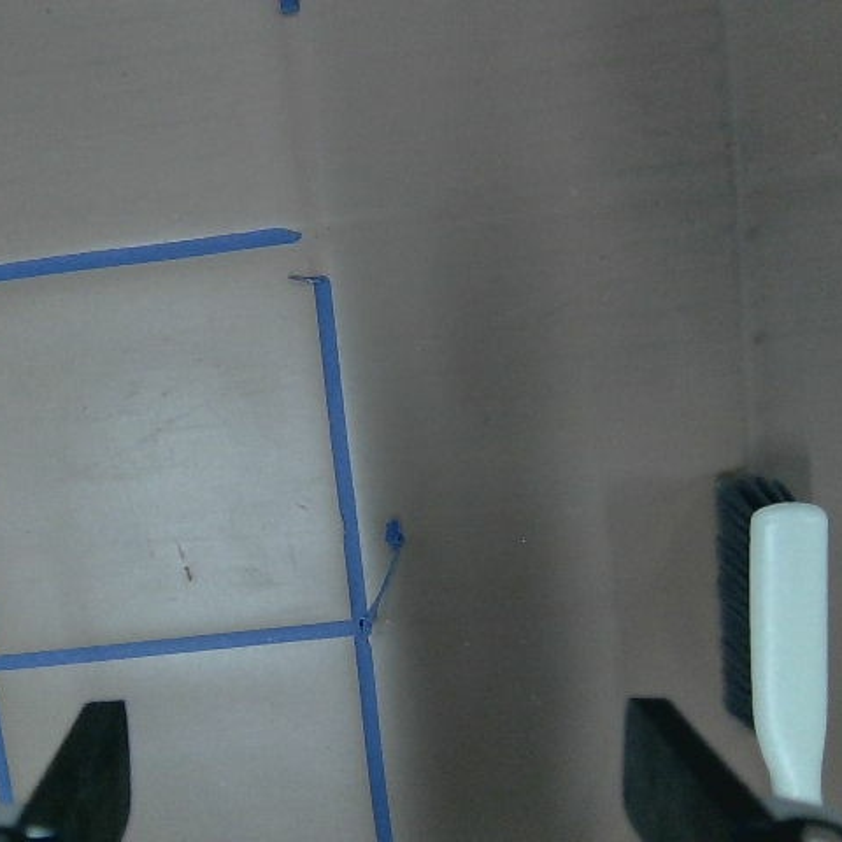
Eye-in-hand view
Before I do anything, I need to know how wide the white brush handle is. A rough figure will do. about 4 cm
